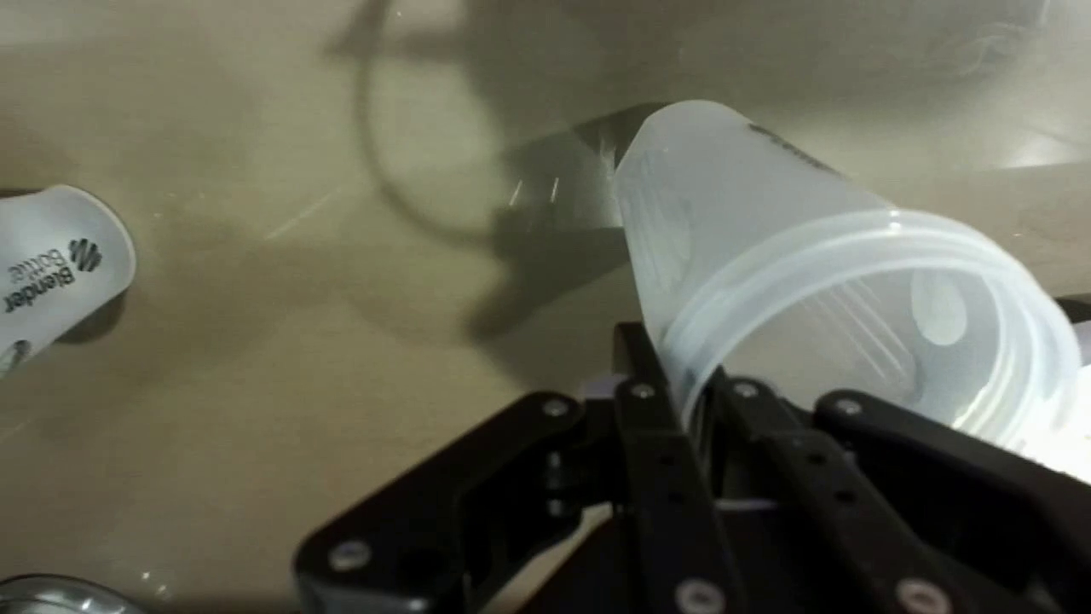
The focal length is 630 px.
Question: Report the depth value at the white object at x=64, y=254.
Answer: Depth: 31.7 cm.

